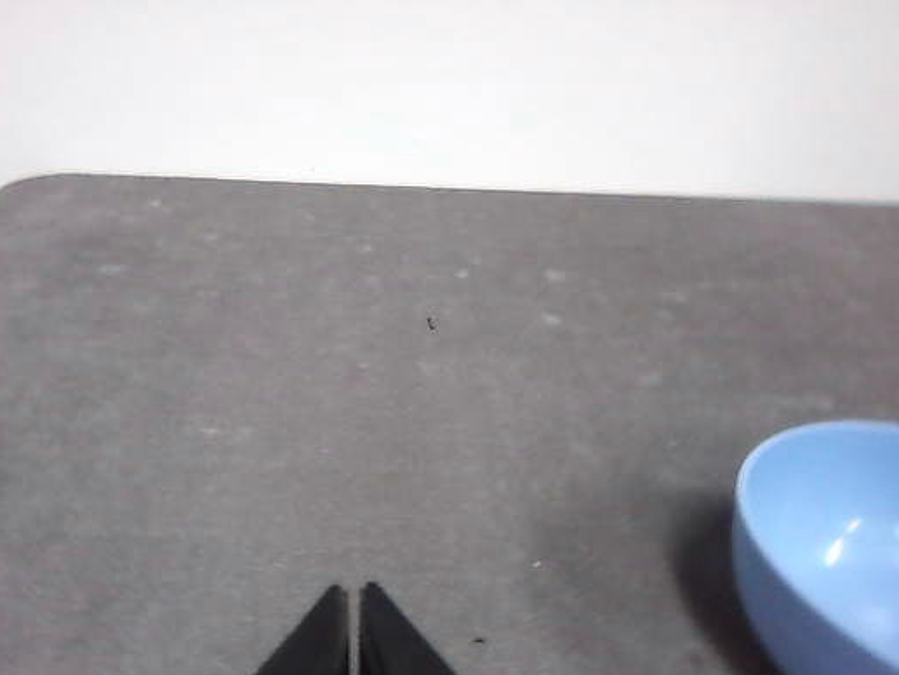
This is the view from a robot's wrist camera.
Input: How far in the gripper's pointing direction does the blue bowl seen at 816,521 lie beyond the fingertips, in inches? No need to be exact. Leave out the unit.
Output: 6
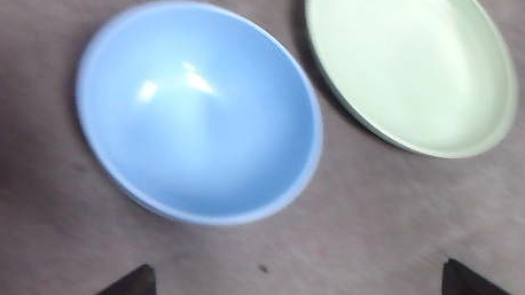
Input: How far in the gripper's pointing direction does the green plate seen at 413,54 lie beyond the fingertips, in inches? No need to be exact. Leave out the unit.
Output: 14
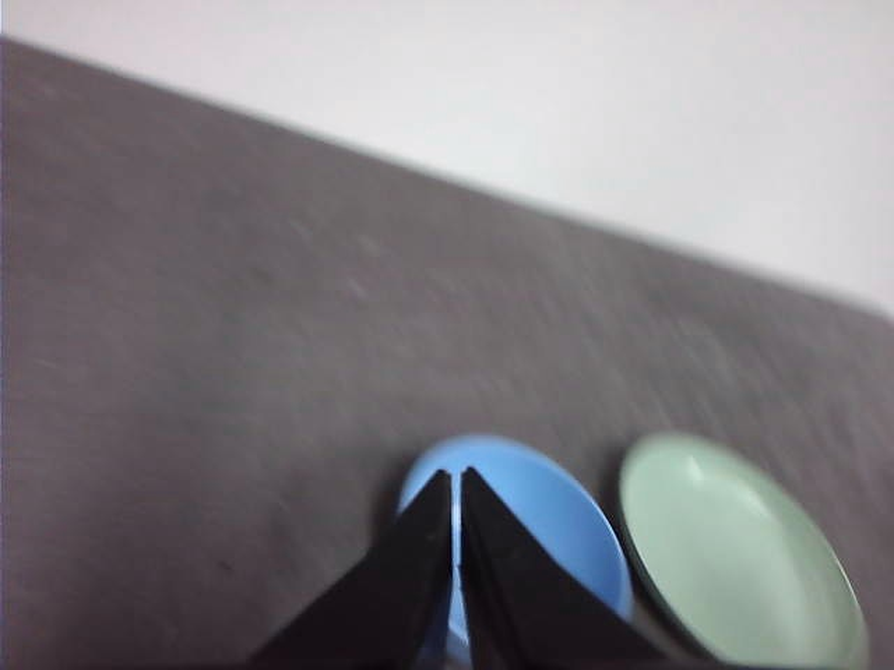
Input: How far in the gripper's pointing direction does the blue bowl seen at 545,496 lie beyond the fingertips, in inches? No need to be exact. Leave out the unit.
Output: 9
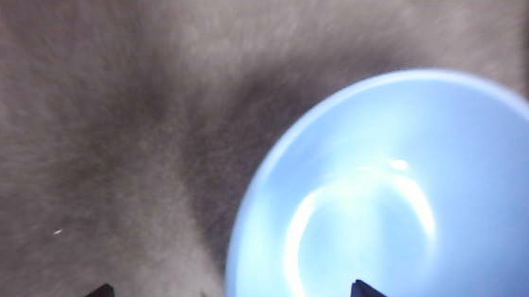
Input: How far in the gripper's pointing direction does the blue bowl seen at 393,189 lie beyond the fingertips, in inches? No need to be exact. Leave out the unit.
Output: 3
